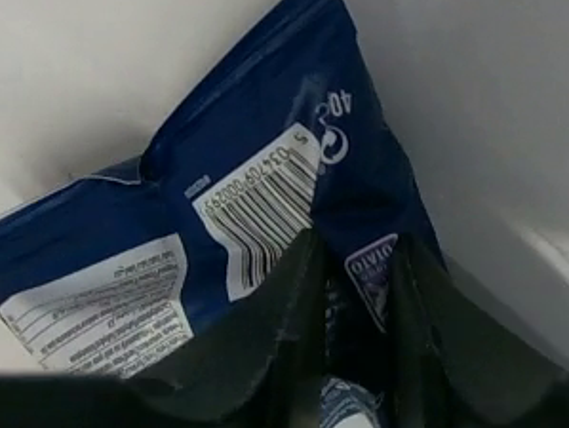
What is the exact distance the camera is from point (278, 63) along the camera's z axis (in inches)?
5.62

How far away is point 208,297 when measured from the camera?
0.165 meters

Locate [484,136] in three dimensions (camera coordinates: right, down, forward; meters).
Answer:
(0.041, -0.016, 0.148)

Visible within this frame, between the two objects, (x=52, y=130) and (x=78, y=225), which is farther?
(x=52, y=130)

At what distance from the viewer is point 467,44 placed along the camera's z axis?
5.56 inches

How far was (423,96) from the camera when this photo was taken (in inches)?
5.92

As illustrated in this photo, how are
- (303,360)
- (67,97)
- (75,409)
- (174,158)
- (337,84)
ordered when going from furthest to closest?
(67,97) → (174,158) → (337,84) → (303,360) → (75,409)

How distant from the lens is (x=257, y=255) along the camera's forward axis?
156mm

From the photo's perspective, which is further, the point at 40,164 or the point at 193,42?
the point at 40,164

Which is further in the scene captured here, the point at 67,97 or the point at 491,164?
the point at 67,97

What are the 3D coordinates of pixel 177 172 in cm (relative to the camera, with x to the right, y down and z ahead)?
(-2.2, -0.9, 16.2)

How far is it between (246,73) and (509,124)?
0.174 feet

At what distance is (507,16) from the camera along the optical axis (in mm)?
135

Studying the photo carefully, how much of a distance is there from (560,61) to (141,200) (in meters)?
0.094

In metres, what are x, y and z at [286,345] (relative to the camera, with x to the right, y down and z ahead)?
(0.000, 0.015, 0.090)

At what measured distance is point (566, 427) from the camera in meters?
0.032

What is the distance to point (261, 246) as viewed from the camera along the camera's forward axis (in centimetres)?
15.5

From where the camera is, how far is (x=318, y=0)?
0.138 metres

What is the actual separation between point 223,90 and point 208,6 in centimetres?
2.7

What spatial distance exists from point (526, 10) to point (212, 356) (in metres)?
0.088

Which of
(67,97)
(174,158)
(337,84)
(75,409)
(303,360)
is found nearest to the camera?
(75,409)

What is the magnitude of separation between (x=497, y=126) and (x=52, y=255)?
0.107m
